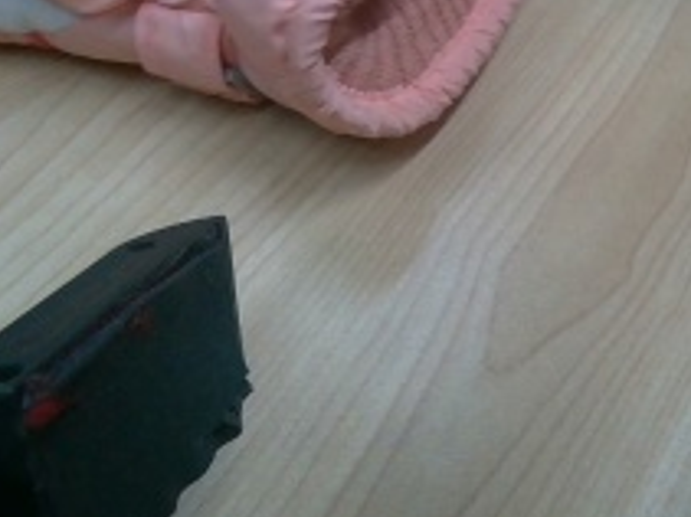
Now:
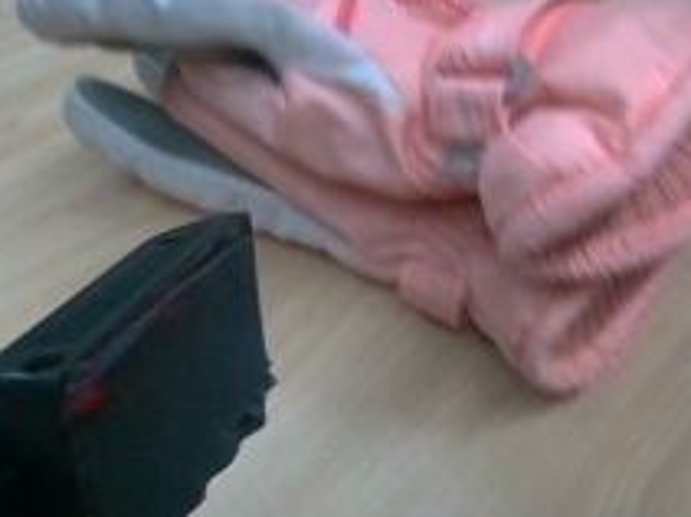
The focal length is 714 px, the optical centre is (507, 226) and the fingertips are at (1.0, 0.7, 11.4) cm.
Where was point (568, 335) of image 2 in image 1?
[373, 70]
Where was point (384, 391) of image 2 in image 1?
[159, 188]
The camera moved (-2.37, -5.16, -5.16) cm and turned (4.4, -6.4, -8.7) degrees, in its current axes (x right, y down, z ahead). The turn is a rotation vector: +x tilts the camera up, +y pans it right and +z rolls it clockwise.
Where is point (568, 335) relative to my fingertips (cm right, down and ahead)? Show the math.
Match in image 1: (373, 70)
Lens distortion: small
Corrected for the turn = (373, 70) rotated by (-4.4, 6.4, 8.7) degrees = (475, 116)
Disparity in y = 116 - 335 = -219 px
Pixels from centre = 116 - 226 = -110 px
Depth = (focal length * move down - pixels from centre * move ahead) / disparity = (714 * (-5.16) - (-110) * (-5.16)) / (-219) = (-3684.24 - 567.6) / (-219) = -4251.84 / (-219) = 19.4 cm
Right of the camera = (x - centre x) * depth / focal length = (568 - 507) * 19.4 / 714 = 1.7 cm
Down from the camera = (y - centre y) * depth / focal length = (335 - 226) * 19.4 / 714 = 3.0 cm
From the fingertips = (right, down, depth) - fingertips = (1.7, 3.0, 19.4) - (1.0, 0.7, 11.4) = (0.7, 2.3, 8.0) cm
Would the fingertips close on that exact spot? no
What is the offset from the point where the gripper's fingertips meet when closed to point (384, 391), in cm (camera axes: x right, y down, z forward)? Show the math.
Match in image 1: (159, 188)
Lens distortion: small
Corrected for the turn = (159, 188) rotated by (-4.4, 6.4, 8.7) degrees = (259, 199)
Disparity in y = 199 - 391 = -192 px
Pixels from centre = 199 - 226 = -27 px
Depth = (focal length * move down - pixels from centre * move ahead) / disparity = (714 * (-5.16) - (-27) * (-5.16)) / (-192) = (-3684.24 - 139.32) / (-192) = -3823.56 / (-192) = 19.9 cm
Right of the camera = (x - centre x) * depth / focal length = (384 - 507) * 19.9 / 714 = -3.4 cm
Down from the camera = (y - centre y) * depth / focal length = (391 - 226) * 19.9 / 714 = 4.6 cm
From the fingertips = (right, down, depth) - fingertips = (-3.4, 4.6, 19.9) - (1.0, 0.7, 11.4) = (-4.4, 3.9, 8.5) cm
Would the fingertips close on that exact spot? no
